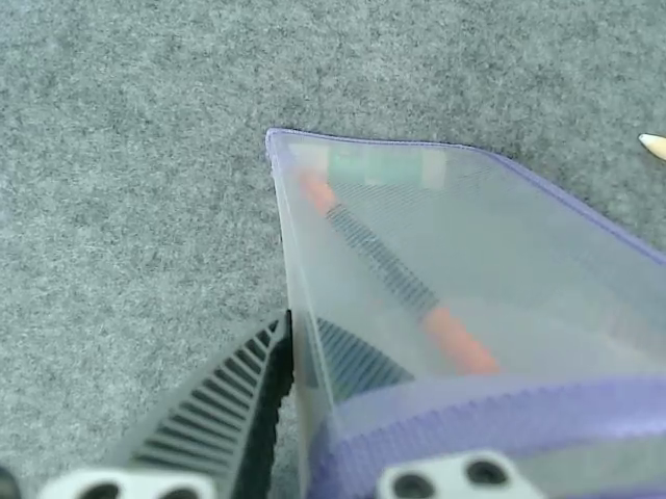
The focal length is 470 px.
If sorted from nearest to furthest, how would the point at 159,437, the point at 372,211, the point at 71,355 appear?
the point at 159,437, the point at 372,211, the point at 71,355

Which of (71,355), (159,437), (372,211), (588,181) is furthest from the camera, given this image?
(588,181)

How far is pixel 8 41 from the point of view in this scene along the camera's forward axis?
9.87 inches

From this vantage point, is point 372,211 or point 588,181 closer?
point 372,211

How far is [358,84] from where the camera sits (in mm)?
269

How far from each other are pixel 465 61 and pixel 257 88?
12.2cm

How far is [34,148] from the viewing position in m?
0.250

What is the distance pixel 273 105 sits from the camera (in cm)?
26.4

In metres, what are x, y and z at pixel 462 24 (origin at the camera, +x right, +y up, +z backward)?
(0.077, 0.132, -0.278)

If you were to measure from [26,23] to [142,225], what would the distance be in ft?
0.412

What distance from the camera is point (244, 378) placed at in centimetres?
10.1

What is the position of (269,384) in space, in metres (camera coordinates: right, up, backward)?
(-0.014, -0.030, -0.106)

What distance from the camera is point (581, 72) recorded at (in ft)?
0.932

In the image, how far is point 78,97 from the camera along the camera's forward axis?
0.830ft

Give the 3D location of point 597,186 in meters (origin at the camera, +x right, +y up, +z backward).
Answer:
(0.159, 0.038, -0.282)

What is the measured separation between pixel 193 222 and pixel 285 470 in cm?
14.4

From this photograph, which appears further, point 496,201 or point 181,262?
point 181,262

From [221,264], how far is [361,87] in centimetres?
12.8

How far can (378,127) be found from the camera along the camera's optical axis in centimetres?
27.0

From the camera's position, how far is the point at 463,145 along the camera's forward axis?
275 mm

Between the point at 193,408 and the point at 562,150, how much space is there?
26.6 centimetres

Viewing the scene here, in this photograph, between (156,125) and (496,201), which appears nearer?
(496,201)
